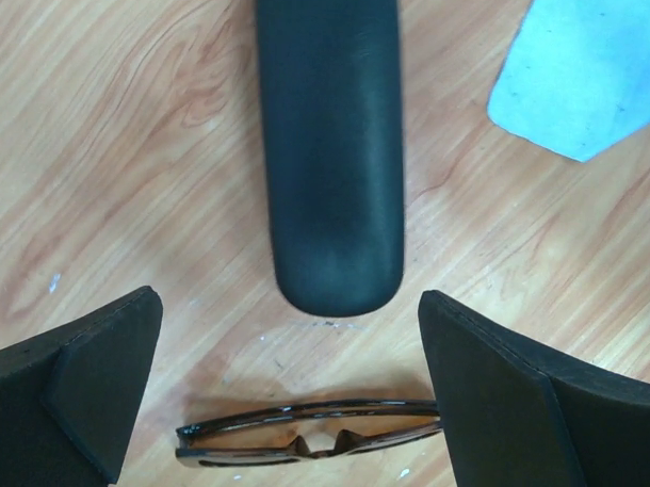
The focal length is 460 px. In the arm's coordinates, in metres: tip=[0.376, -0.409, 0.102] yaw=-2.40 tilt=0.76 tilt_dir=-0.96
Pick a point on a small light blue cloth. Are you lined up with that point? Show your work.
Small light blue cloth: at (623, 49)
Spot straight below the gripper: (276, 261)
Gap right in the image ≈ 0.180 m
Gap up in the image ≈ 0.106 m
Image right, in the arm's axes = (cos(yaw), sin(yaw)) = (cos(-2.40), sin(-2.40)) = (-0.737, -0.675)
Image up, in the arm's axes = (-sin(yaw), cos(yaw)) = (0.675, -0.737)
Move = gap right × image right + gap up × image up = 0.180 × (-0.737, -0.675) + 0.106 × (0.675, -0.737) = (-0.061, -0.200) m
Target = tip + move = (0.376, -0.409) + (-0.061, -0.200) = (0.315, -0.609) m
Length of the move = √((-0.061)² + (-0.200)²) = 0.209 m
Lined up (within 0.02 m)? 0.209 ≥ 0.02, so no
